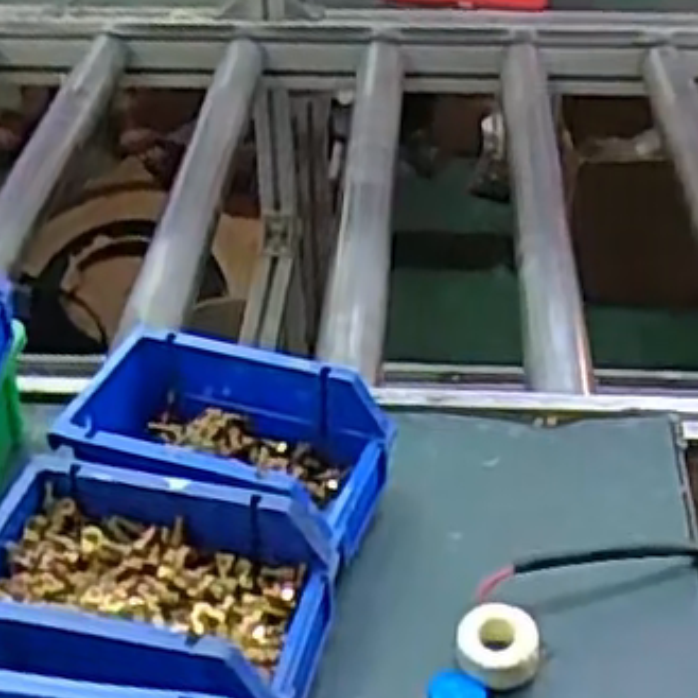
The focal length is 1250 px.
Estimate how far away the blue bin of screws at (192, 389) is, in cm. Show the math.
Endpoints: (99, 369), (385, 485)
Physical span: about 17.0 cm
Span in the image = sqrt((385 - 99)^2 + (485 - 369)^2) = 309 px
Distance = focal length * physical span / span in the image = 1250 * 17.0 / 309 = 68.8 cm
